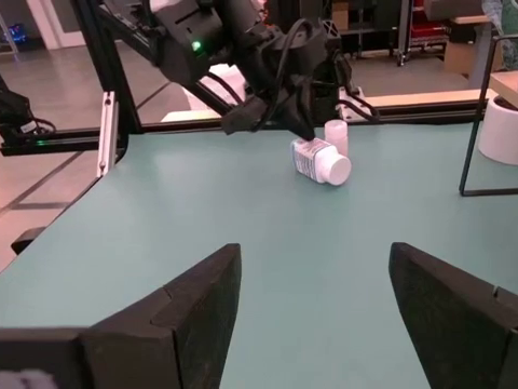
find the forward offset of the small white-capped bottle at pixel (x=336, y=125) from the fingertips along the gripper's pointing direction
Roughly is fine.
~40 centimeters.

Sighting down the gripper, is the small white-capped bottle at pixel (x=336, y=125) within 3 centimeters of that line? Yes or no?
No.

